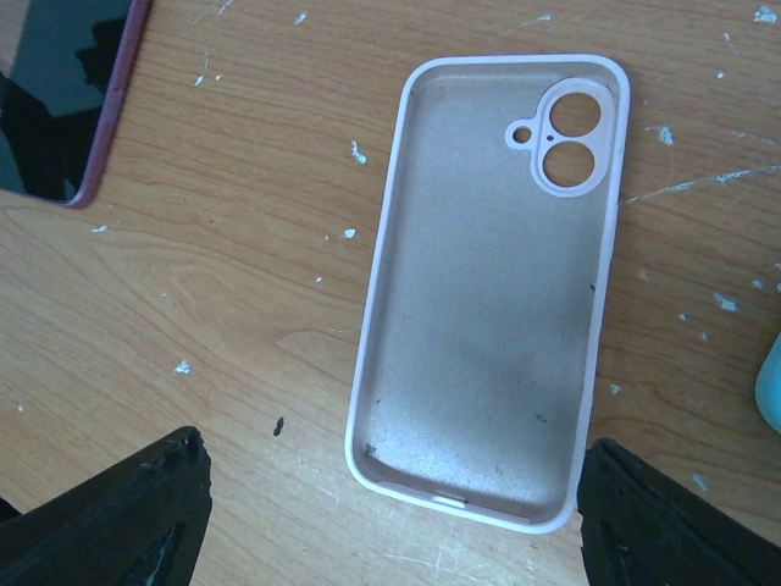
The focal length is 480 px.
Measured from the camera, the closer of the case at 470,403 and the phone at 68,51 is the case.
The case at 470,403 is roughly 7.6 cm across.
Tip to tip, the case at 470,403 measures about 15.4 cm.
